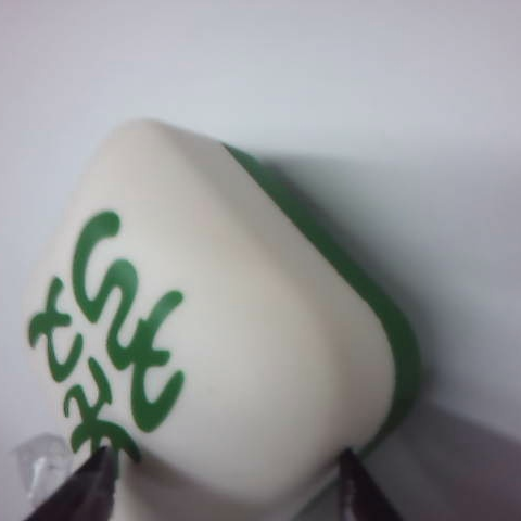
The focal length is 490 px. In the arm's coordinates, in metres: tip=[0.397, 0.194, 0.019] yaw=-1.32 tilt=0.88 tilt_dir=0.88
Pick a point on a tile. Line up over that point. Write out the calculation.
Tile: at (242, 326)
Spot straight below the gripper: (223, 451)
Gap right in the image ≈ 0.003 m
Gap up in the image ≈ 0.024 m
Image right, in the arm's axes = (cos(yaw), sin(yaw)) = (cos(-1.32), sin(-1.32)) = (0.248, -0.969)
Image up, in the arm's axes = (-sin(yaw), cos(yaw)) = (0.969, 0.248)
Move = gap right · image right + gap up · image up = 0.003 · (0.248, -0.969) + 0.024 · (0.969, 0.248) = (0.024, 0.003) m
Goal = tip + move = (0.397, 0.194) + (0.024, 0.003) = (0.421, 0.197) m
Length of the move = √(0.024² + 0.003²) = 0.024 m
Lined up before the move (within 0.02 m)? 0.024 ≥ 0.02, so no
